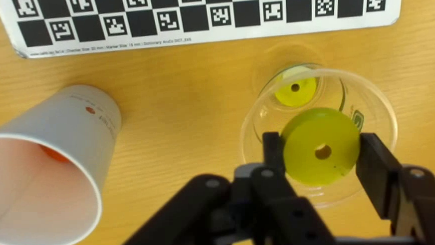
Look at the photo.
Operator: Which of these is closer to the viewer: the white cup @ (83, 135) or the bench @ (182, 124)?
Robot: the white cup
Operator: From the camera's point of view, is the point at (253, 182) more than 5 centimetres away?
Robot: yes
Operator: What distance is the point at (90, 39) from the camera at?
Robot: 29.0 centimetres
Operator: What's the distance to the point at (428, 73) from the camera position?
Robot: 30.3 centimetres
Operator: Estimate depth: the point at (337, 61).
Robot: 30.0 centimetres
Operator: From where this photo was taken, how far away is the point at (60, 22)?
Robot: 28.4 centimetres
